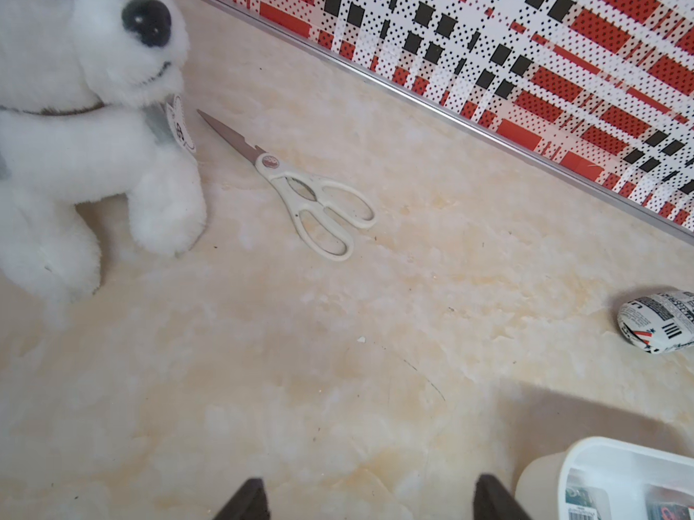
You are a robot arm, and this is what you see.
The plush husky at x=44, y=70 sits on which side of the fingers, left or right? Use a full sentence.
In the photo, the plush husky at x=44, y=70 is found to the left of the gripper.

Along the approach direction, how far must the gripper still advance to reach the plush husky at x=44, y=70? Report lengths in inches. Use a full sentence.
The fingertips would draw even with the plush husky at x=44, y=70 after a forward move of 4.0 inches.

